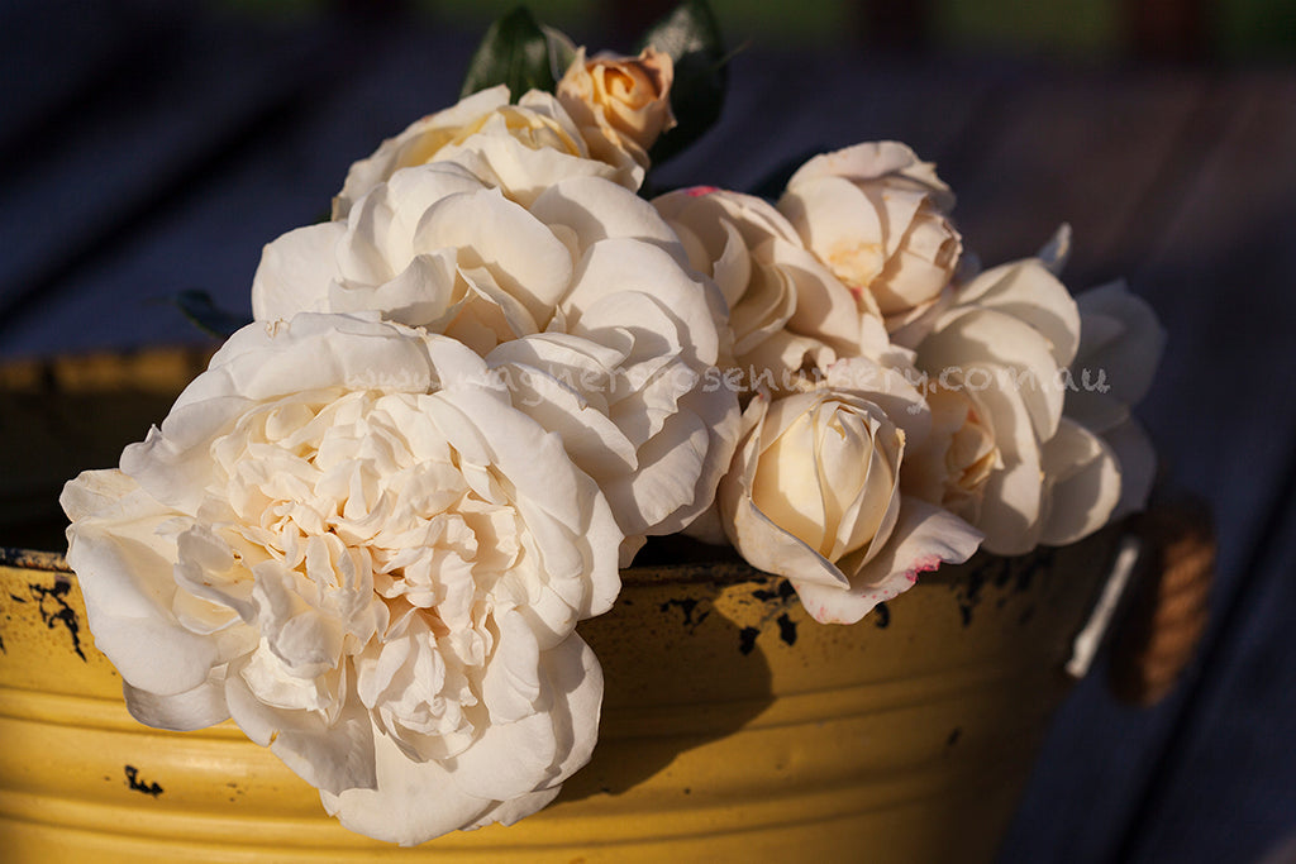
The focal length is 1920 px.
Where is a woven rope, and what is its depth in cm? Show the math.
Location: (1166, 602)
Opposite edges: (1139, 703), (1191, 501)
Apparent size = √((1191 - 1139)² + (703 - 501)²) = 209 px
Real size ≈ 5.1 cm
Depth = focal length · real size / apparent size = 1920 · 5.1 / 209 = 46.9 cm
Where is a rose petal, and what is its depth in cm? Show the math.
Location: (894, 563)
Opposite edges: (810, 615), (963, 521)
Apparent size = √((963 - 810)² + (615 - 521)²) = 180 px
Real size ≈ 3.2 cm
Depth = focal length · real size / apparent size = 1920 · 3.2 / 180 = 34.1 cm
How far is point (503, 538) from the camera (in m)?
0.310
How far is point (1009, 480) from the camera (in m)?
0.366
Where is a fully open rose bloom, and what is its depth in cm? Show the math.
Location: (358, 576)
Opposite edges: (148, 435), (595, 735)
Apparent size = √((595 - 148)² + (735 - 435)²) = 538 px
Real size ≈ 8.7 cm
Depth = focal length · real size / apparent size = 1920 · 8.7 / 538 = 31.0 cm
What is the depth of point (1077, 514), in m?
0.384
